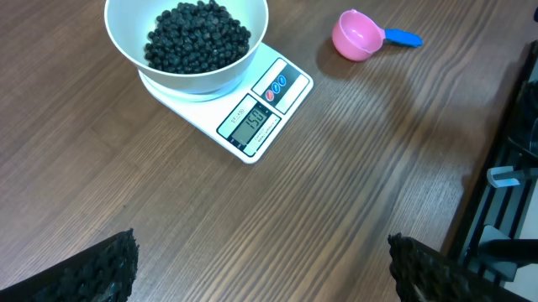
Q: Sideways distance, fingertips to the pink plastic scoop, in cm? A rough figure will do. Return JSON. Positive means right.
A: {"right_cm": 13}
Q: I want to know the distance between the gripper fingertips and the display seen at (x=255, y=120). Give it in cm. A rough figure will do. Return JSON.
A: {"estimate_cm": 26}
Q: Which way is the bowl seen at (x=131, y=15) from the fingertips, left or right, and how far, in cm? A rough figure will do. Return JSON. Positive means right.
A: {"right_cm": -16}
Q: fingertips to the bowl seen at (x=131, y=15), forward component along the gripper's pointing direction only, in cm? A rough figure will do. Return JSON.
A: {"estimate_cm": 27}
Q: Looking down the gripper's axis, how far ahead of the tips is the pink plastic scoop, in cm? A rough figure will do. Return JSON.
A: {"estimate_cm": 37}
